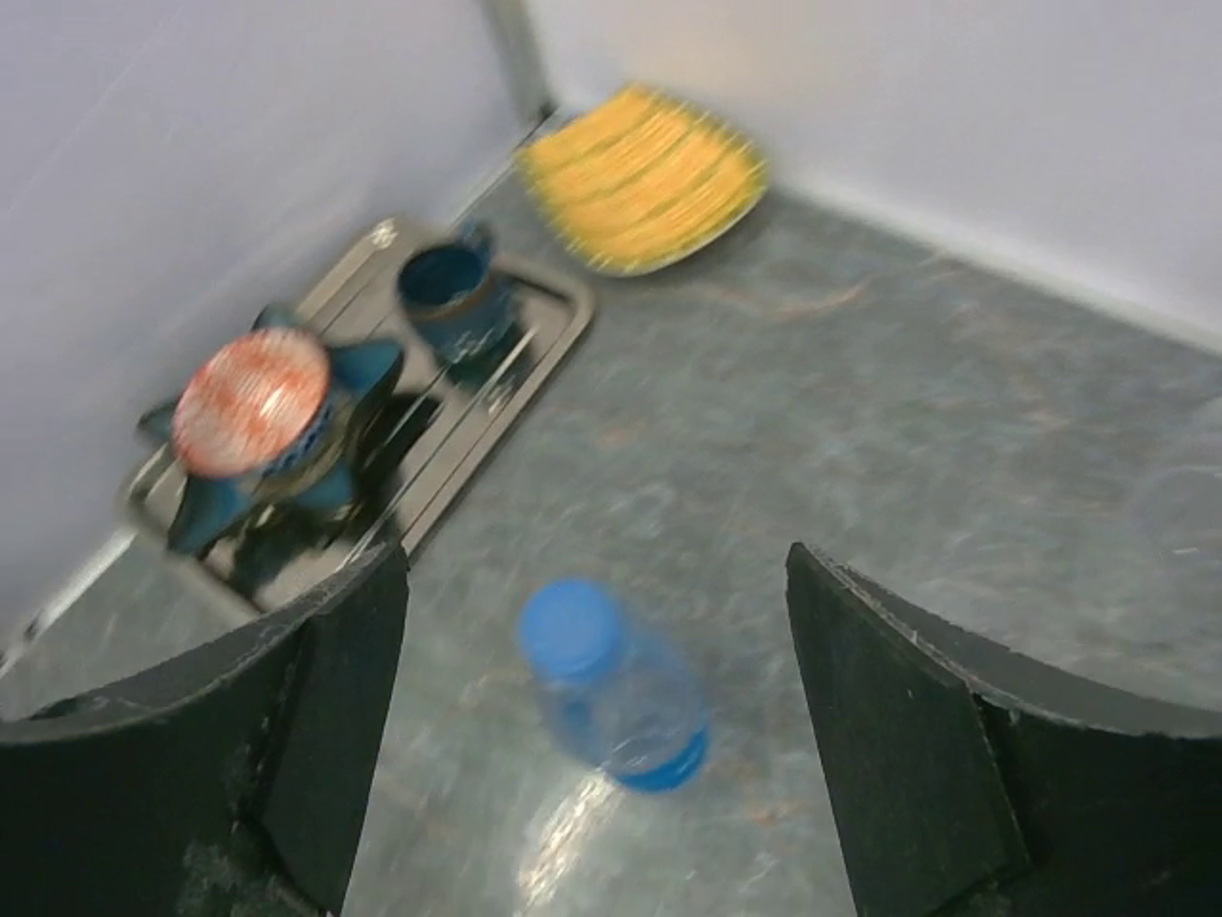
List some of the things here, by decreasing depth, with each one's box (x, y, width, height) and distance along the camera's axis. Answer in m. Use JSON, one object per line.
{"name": "yellow striped plate", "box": [516, 84, 252, 193], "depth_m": 0.639}
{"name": "dark blue mug", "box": [397, 224, 117, 141], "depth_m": 0.576}
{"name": "metal tray", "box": [120, 218, 474, 405], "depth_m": 0.564}
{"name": "clear glass", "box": [1128, 399, 94, 210], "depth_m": 0.433}
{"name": "clear glass", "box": [537, 623, 169, 168], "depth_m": 0.286}
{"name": "blue plastic bottle", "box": [517, 579, 191, 214], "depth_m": 0.257}

